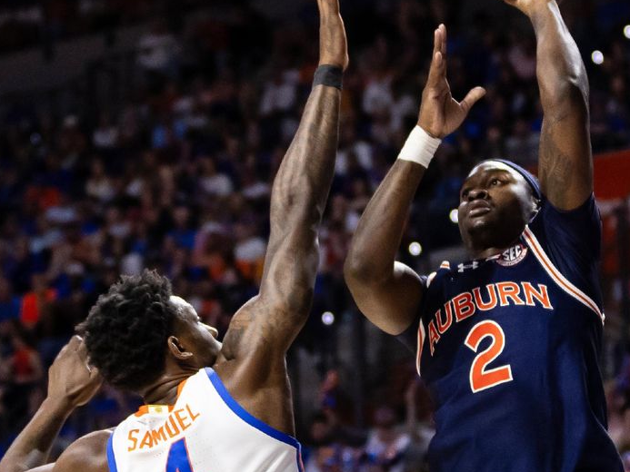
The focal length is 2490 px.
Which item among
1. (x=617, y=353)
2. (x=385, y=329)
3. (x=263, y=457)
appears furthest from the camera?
(x=617, y=353)

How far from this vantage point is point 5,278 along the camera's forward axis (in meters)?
26.2

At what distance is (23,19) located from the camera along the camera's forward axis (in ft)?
119

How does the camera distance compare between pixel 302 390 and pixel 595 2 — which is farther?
pixel 595 2

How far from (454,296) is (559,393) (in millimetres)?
676

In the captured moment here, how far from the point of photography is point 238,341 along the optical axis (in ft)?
21.9

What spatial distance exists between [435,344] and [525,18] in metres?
19.6

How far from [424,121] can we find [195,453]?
1.34 metres

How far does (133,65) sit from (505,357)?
26574mm

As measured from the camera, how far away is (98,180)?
92.2 feet

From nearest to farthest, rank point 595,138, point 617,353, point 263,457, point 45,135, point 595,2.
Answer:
point 263,457 < point 617,353 < point 595,138 < point 595,2 < point 45,135

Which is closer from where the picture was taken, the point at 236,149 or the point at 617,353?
the point at 617,353

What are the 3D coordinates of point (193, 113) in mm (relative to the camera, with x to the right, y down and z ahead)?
(-1422, -1438, 29012)

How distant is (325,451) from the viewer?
693 inches

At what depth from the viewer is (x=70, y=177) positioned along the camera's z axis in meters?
29.3

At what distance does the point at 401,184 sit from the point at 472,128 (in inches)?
607

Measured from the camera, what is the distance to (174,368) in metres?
7.04

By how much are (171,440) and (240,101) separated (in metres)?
21.6

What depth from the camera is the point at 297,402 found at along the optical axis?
19.1 m

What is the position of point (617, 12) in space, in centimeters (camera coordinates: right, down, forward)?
(297, -220, 2436)

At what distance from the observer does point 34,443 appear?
7423 millimetres

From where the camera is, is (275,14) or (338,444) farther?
(275,14)

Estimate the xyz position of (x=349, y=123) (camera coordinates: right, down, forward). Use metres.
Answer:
(0.34, -1.12, 24.73)
